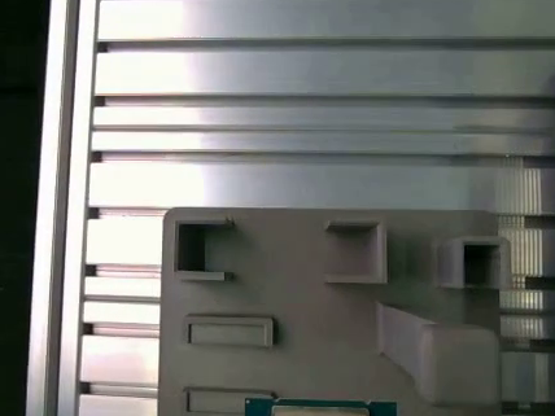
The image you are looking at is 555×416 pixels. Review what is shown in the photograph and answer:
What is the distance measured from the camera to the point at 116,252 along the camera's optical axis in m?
0.343

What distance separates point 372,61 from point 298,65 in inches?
1.95

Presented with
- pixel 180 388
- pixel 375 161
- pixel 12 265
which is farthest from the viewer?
pixel 12 265

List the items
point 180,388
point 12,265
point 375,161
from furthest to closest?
1. point 12,265
2. point 375,161
3. point 180,388

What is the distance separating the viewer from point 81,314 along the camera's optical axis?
1.116 feet

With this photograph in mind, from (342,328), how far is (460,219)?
103 mm

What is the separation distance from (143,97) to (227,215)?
10.3 cm

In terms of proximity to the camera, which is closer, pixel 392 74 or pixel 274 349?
pixel 274 349

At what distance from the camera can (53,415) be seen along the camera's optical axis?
335 millimetres

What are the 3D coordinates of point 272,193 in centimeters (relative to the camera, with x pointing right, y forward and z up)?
(-0.3, 34.3, 0.9)

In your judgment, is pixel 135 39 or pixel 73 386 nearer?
pixel 73 386

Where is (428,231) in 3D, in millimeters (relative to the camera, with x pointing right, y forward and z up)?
(96, 334, -15)

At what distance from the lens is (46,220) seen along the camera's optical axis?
1.129 ft

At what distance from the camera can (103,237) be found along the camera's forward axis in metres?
0.344

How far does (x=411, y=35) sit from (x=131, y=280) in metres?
0.251

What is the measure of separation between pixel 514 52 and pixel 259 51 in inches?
6.63

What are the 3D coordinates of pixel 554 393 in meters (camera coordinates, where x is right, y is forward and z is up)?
(0.174, 0.328, -0.117)

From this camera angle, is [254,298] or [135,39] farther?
[135,39]

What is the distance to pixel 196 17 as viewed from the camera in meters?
0.358

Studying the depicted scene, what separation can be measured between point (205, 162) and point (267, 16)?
0.360ft

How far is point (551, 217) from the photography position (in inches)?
13.40

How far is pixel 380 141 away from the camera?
34.7 cm

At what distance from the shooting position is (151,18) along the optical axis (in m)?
0.360
